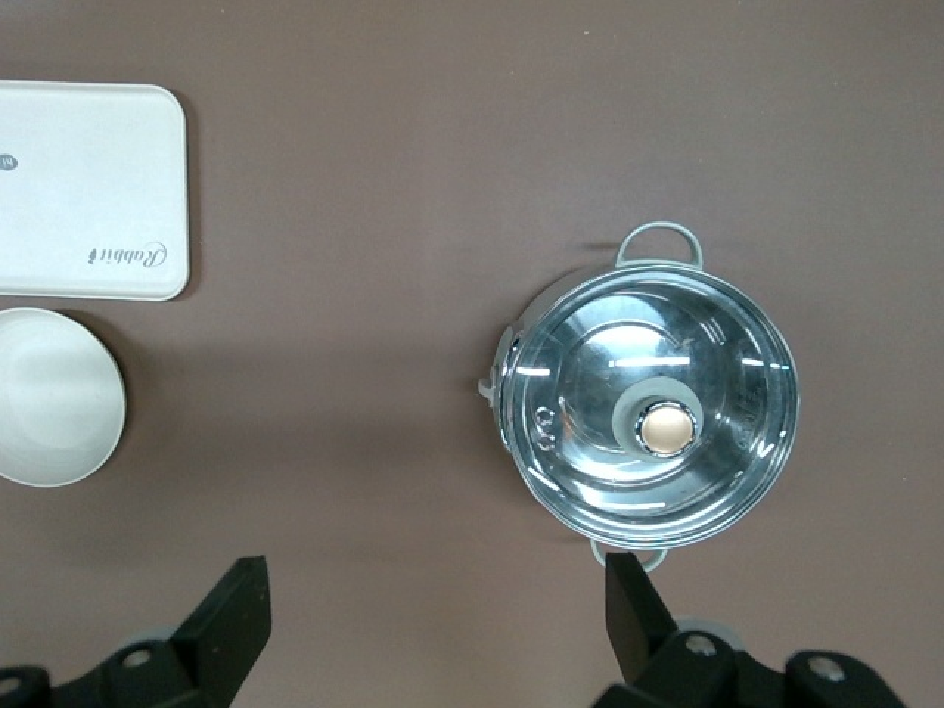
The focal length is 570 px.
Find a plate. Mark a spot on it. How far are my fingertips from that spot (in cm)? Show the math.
Where the fingertips would meet: pixel (438, 564), depth ≈ 16.4 cm
Plate: pixel (61, 376), depth ≈ 63.4 cm
Ahead = object depth − fingertip depth = 63.4 − 16.4 = 47.0 cm
Right of the fingertips ≈ -45.5 cm
Down from the fingertips ≈ -3.7 cm
Straight-line distance = √(ahead² + right² + down²) = √(47.0² + (-45.5)² + (-3.7)²) = 65.5 cm
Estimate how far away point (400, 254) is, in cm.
59.9
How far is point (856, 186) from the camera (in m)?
0.56
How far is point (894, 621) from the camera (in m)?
0.62
